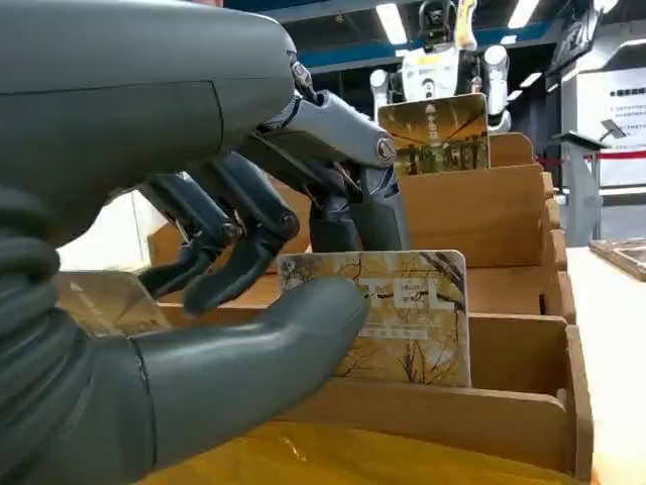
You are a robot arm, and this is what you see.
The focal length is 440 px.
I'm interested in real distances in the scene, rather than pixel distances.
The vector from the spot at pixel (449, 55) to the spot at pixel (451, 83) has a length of 0.12 m.
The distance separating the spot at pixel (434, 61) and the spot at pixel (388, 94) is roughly 0.29 m.
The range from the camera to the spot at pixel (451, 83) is 1.87 m.
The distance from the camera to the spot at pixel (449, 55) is 1.87 m.
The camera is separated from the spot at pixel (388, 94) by 2.11 m.
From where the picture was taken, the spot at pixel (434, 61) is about 1.90 m away.
